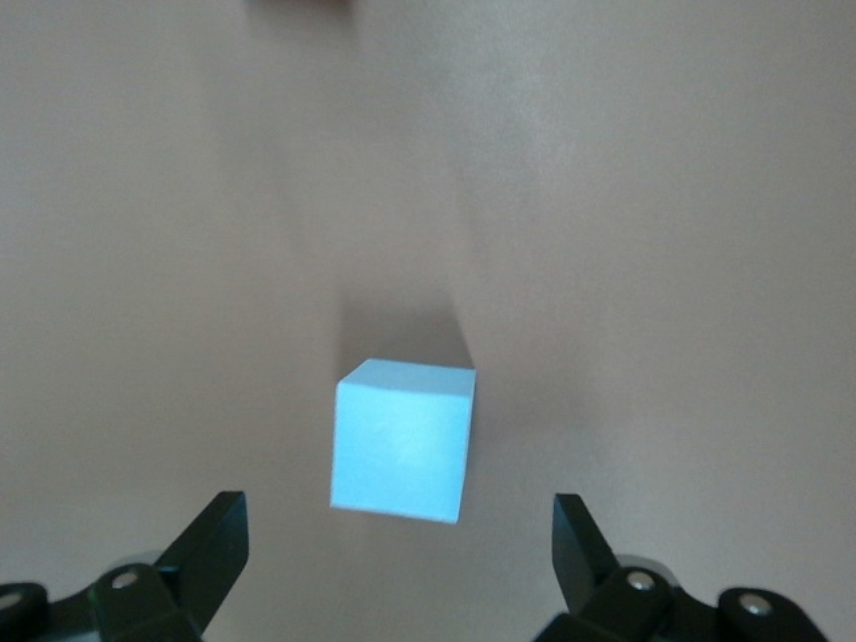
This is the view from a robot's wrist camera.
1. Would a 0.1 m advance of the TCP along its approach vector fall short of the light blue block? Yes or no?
No.
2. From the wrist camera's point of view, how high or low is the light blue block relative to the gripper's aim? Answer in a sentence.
Move 0.017 m up.
